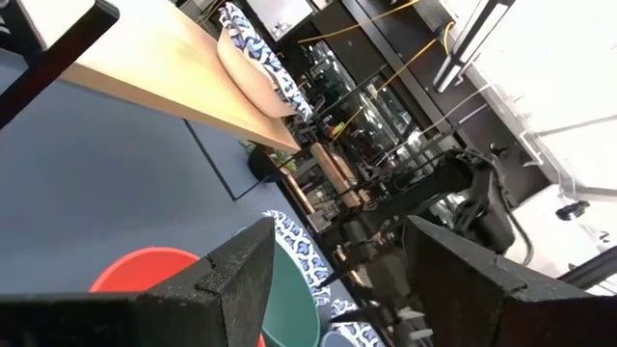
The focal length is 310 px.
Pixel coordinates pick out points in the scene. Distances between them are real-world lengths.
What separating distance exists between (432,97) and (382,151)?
1.649 feet

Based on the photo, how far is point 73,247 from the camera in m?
0.236

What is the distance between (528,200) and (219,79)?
230.8 centimetres

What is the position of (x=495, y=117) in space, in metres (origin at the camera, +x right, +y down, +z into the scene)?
(1.237, -0.393, 2.082)

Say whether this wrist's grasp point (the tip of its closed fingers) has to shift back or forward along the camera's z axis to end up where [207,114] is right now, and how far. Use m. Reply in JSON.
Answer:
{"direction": "forward", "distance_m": 0.123}

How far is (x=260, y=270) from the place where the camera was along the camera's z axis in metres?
0.084

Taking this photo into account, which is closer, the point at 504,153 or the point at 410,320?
the point at 410,320

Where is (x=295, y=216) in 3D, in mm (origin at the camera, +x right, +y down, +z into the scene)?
(-33, 86, 661)

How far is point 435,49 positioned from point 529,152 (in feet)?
3.033

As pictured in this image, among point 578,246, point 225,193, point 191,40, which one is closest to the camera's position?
point 191,40

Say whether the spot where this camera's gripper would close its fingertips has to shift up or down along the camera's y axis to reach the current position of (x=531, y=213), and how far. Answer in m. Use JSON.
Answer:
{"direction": "down", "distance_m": 0.230}

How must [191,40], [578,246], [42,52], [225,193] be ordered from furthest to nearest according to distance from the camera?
1. [578,246]
2. [225,193]
3. [191,40]
4. [42,52]

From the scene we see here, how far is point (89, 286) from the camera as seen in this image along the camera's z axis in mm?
230

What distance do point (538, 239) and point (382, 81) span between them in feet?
4.829

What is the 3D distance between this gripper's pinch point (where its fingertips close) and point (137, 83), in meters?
0.138

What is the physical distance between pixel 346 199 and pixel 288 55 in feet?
4.182

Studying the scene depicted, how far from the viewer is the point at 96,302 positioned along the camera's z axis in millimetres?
34

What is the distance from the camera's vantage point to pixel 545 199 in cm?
200.2

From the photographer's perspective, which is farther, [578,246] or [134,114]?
[578,246]

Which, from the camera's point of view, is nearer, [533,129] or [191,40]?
[191,40]

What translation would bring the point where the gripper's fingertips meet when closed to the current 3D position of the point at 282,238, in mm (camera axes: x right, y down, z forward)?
(-58, 89, 426)

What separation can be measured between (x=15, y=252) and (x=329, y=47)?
2260 millimetres

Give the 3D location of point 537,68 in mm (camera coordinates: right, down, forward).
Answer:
(1309, -616, 1784)

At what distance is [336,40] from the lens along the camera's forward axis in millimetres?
2213

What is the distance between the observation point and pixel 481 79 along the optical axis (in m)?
2.080

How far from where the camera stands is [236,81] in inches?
13.63

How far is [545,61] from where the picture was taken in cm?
171.1
